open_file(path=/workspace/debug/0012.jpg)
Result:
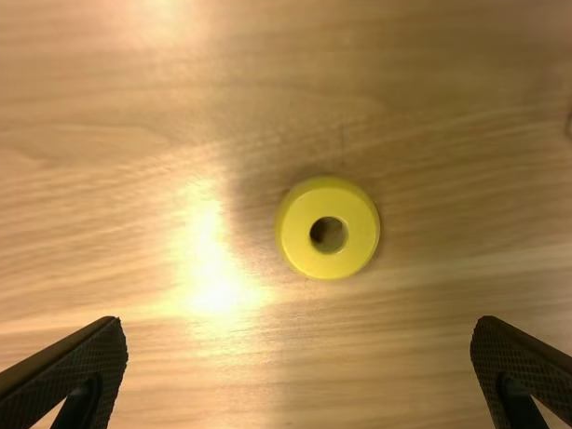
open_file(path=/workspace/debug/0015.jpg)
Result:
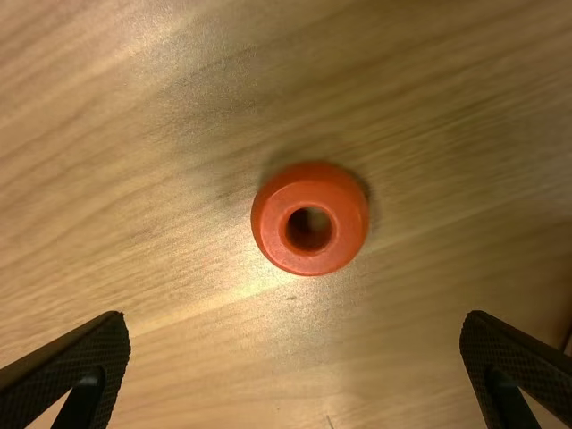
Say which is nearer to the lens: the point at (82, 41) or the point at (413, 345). point at (82, 41)
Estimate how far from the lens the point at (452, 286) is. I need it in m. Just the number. 0.151
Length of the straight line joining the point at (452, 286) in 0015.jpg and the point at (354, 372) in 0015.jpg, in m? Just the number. 0.064
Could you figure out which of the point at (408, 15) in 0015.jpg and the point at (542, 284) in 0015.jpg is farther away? point at (542, 284) in 0015.jpg
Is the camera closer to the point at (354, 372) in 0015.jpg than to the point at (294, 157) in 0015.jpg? No.
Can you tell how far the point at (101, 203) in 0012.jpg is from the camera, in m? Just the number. 0.182
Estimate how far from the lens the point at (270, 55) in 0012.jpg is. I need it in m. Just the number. 0.166
